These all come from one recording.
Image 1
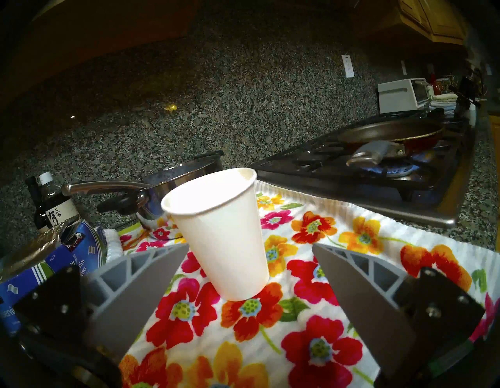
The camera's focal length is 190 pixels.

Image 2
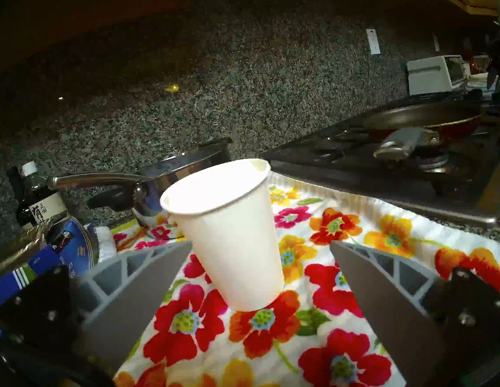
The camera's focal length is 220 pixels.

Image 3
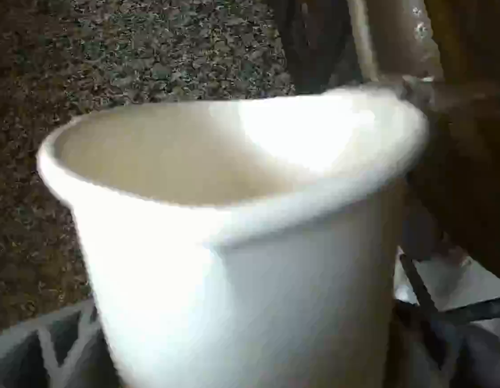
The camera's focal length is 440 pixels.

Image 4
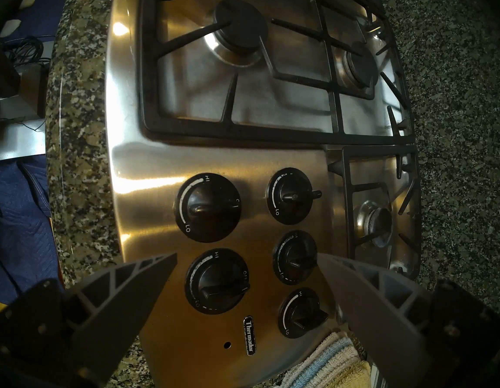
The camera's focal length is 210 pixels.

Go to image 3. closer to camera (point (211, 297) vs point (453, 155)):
point (211, 297)
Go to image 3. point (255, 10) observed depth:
0.59 m
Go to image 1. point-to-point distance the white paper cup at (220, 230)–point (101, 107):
0.53 m
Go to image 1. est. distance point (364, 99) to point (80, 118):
1.22 m
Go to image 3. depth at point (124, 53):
0.56 m
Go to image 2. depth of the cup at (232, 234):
0.13 m
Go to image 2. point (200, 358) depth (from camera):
0.14 m
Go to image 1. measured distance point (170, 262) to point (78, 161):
0.53 m
